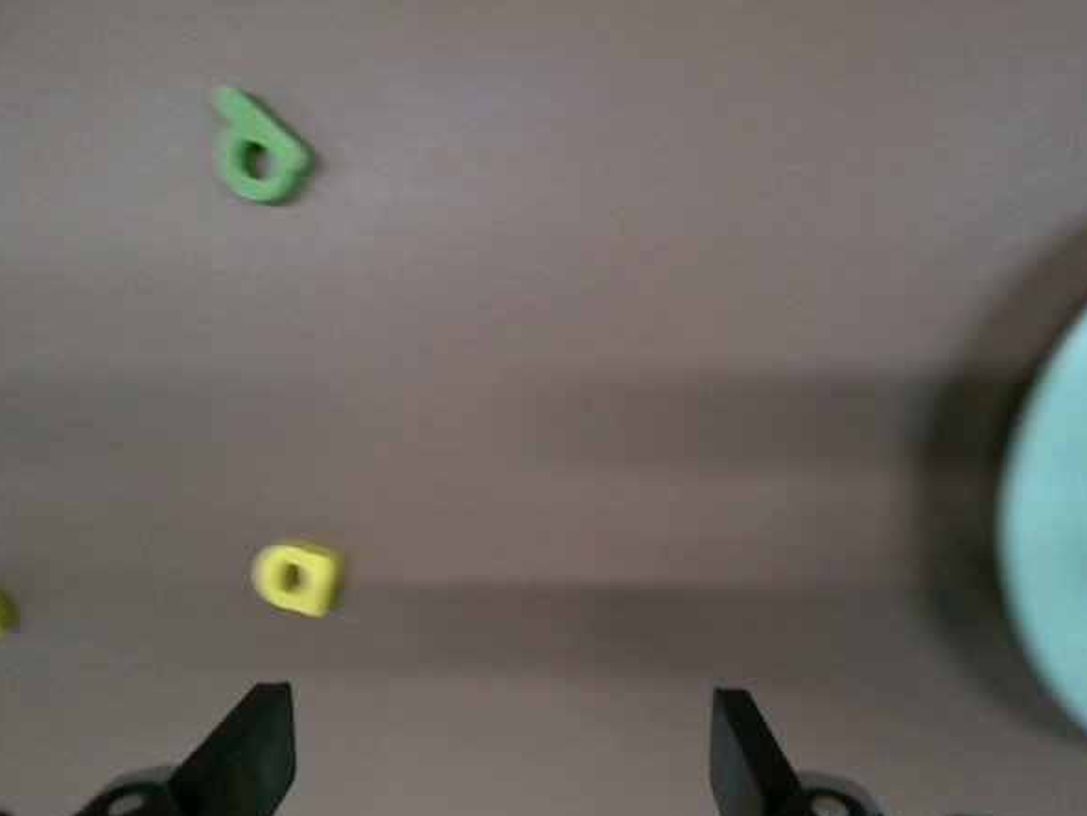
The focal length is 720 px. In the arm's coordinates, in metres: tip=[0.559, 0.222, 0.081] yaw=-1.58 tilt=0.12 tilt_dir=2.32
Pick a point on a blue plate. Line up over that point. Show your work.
Blue plate: at (1069, 520)
Where the gripper would land: (543, 568)
Offset right in the image ≈ 0.166 m
Offset up in the image ≈ 0.023 m
Image right, in the arm's axes = (cos(yaw), sin(yaw)) = (cos(-1.58), sin(-1.58)) = (-0.009, -1.000)
Image up, in the arm's axes = (-sin(yaw), cos(yaw)) = (1.000, -0.009)
Move = offset right × image right + offset up × image up = 0.166 × (-0.009, -1.000) + 0.023 × (1.000, -0.009) = (0.022, -0.166) m
Target = tip + move = (0.559, 0.222) + (0.022, -0.166) = (0.581, 0.056) m
Distance to move = √(0.022² + (-0.166)²) = 0.167 m
Lined up before moving (within 0.02 m)? 0.167 ≥ 0.02, so no
